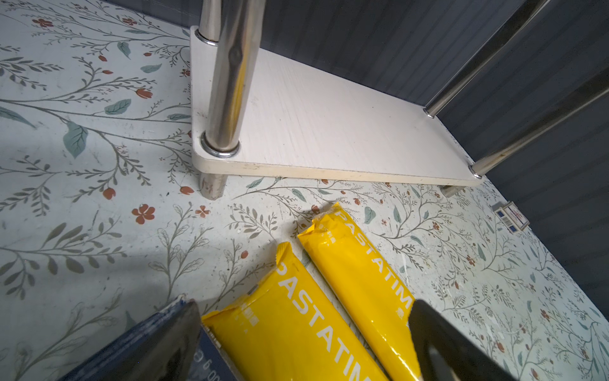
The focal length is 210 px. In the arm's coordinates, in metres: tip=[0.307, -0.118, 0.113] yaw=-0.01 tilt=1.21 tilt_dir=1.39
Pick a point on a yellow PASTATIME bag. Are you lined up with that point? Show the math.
Yellow PASTATIME bag: pixel (377, 300)
Spot straight below the gripper: (257, 341)
Error right in the picture ≈ 0.111 m
Error up in the picture ≈ 0.034 m
Picture right, in the arm's axes = (cos(yaw), sin(yaw)) = (cos(-0.01), sin(-0.01)) = (1.000, -0.010)
Picture up, in the arm's axes = (-sin(yaw), cos(yaw)) = (0.010, 1.000)
Move = error right · picture right + error up · picture up = 0.111 · (1.000, -0.010) + 0.034 · (0.010, 1.000) = (0.111, 0.033) m
New position = tip + move = (0.307, -0.118) + (0.111, 0.033) = (0.418, -0.085) m
Length of the move = √(0.111² + 0.033²) = 0.116 m
Lined up (within 0.02 m)? 0.116 ≥ 0.02, so no
